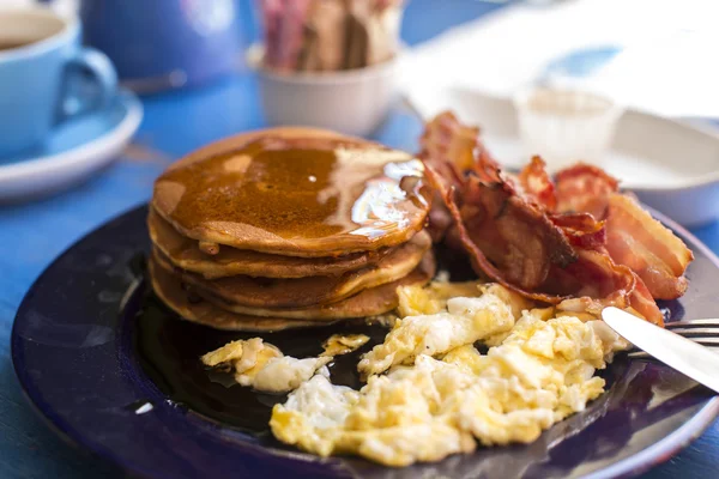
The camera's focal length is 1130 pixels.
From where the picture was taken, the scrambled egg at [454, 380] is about 16.2 inches away.
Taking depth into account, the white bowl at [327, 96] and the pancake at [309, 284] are 8.8 inches apart.
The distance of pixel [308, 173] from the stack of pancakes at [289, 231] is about 1.8 inches.
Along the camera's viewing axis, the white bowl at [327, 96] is 26.1 inches out.
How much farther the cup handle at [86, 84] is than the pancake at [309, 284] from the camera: 8.6 inches.
